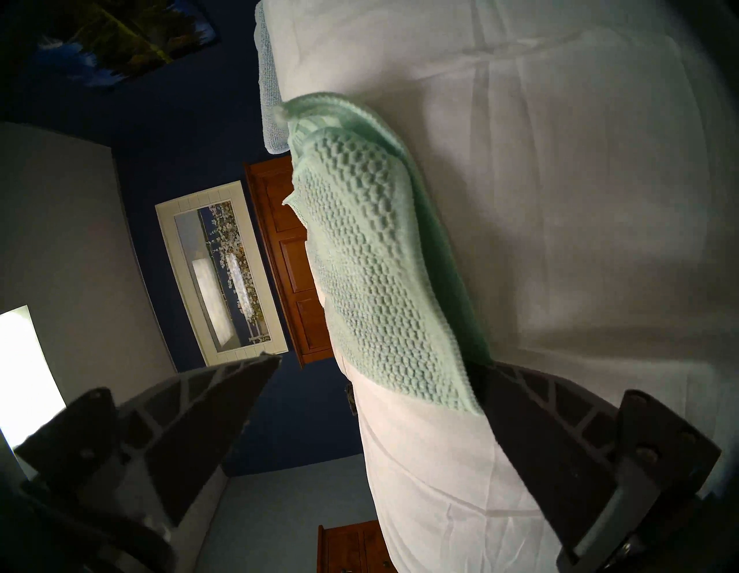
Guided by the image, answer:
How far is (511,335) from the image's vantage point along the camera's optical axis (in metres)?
0.102

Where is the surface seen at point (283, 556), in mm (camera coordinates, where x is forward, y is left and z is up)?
(1684, 609, -1976)

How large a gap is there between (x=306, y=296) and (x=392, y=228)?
2.168m

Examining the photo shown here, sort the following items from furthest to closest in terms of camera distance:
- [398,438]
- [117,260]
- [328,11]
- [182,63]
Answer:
[117,260]
[182,63]
[398,438]
[328,11]

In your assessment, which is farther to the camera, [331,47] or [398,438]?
[398,438]

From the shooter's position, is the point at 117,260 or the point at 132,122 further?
the point at 117,260

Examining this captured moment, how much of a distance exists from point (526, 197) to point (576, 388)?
5.8 cm

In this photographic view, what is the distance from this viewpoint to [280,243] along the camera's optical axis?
6.907 feet

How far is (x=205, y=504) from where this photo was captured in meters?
2.122

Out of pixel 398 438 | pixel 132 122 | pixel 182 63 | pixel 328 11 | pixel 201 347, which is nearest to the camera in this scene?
pixel 328 11

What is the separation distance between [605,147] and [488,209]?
0.129 ft

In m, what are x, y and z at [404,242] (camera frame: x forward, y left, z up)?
(0.090, -0.012, 0.014)

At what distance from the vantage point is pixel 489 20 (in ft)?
0.240

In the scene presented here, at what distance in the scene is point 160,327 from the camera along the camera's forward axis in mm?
2259

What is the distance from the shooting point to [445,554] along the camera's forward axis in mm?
150

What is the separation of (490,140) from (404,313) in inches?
2.55

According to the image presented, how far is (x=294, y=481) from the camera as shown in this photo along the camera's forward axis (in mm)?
2467

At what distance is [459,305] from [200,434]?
0.302ft

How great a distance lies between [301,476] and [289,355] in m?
1.231

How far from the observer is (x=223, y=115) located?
1893 millimetres

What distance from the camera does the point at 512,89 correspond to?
77 mm

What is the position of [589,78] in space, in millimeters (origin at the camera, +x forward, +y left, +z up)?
(65, -66, 61)

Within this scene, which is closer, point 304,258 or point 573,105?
point 573,105
